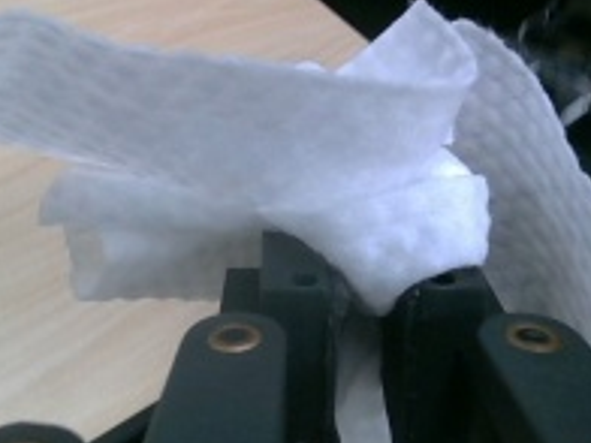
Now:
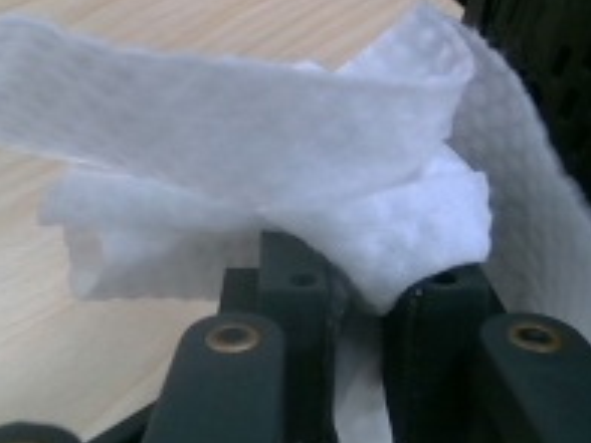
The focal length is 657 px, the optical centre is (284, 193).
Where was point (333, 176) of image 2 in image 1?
moved
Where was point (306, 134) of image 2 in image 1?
moved
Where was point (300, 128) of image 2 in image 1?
moved
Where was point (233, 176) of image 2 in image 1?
moved
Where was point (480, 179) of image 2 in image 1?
moved
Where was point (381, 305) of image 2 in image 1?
on the gripper
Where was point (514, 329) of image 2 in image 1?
on the gripper
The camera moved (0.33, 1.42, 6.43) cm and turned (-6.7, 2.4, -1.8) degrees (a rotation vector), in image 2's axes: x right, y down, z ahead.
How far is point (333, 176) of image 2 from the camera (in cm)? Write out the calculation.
In image 1: it moved, so can't triangulate
Estimated depth ~ 8.9 cm
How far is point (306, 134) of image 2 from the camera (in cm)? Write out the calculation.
In image 1: it moved, so can't triangulate
Estimated depth ~ 8.8 cm
